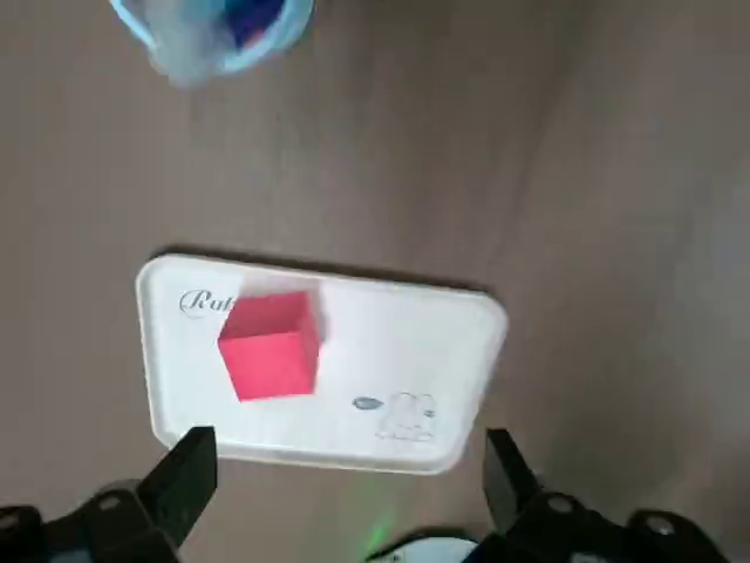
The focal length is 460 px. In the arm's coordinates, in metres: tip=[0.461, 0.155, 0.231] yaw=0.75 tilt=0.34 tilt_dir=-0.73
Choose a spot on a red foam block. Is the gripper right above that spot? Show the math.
Red foam block: at (268, 345)
Spot straight below the gripper: (361, 221)
Offset right in the picture ≈ -0.071 m
Offset up in the picture ≈ -0.078 m
Picture right, in the arm's axes = (cos(yaw), sin(yaw)) = (cos(0.75), sin(0.75)) = (0.732, 0.682)
Picture up, in the arm's axes = (-sin(yaw), cos(yaw)) = (-0.682, 0.732)
Move = offset right × picture right + offset up × picture up = -0.071 × (0.732, 0.682) + (-0.078) × (-0.682, 0.732) = (0.001, -0.106) m
Target = tip + move = (0.461, 0.155) + (0.001, -0.106) = (0.462, 0.049) m
Distance to move = √(0.001² + (-0.106)²) = 0.106 m
Lined up (within 0.02 m)? 0.106 ≥ 0.02, so no
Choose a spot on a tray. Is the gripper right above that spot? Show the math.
Tray: at (411, 352)
Spot straight below the gripper: (361, 221)
Offset right in the picture ≈ 0.044 m
Offset up in the picture ≈ -0.129 m
Picture right, in the arm's axes = (cos(yaw), sin(yaw)) = (cos(0.75), sin(0.75)) = (0.732, 0.682)
Picture up, in the arm's axes = (-sin(yaw), cos(yaw)) = (-0.682, 0.732)
Move = offset right × picture right + offset up × picture up = 0.044 × (0.732, 0.682) + (-0.129) × (-0.682, 0.732) = (0.120, -0.064) m
Target = tip + move = (0.461, 0.155) + (0.120, -0.064) = (0.581, 0.091) m
Distance to move = √(0.120² + (-0.064)²) = 0.136 m
Lined up (within 0.02 m)? 0.136 ≥ 0.02, so no
